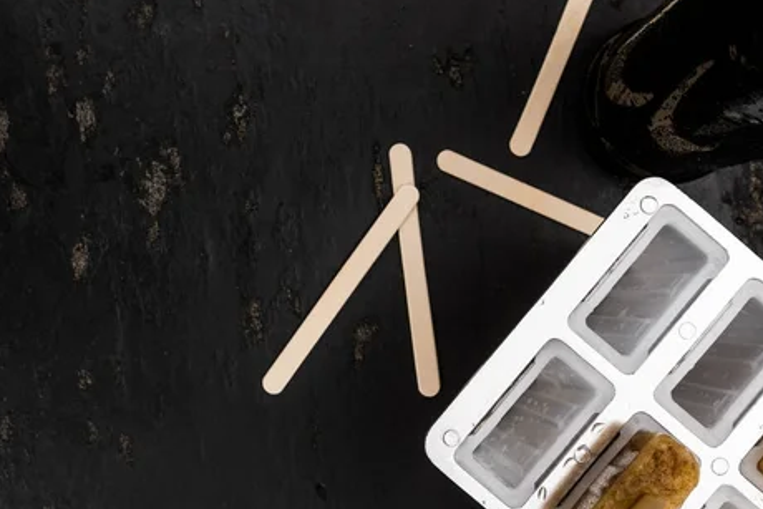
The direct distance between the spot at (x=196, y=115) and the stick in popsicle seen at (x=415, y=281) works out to 5 inches.
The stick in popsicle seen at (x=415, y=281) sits 25 inches from the camera.
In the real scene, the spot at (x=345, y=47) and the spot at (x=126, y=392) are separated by 7 inches, point to point.
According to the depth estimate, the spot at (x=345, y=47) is 25 inches from the camera.
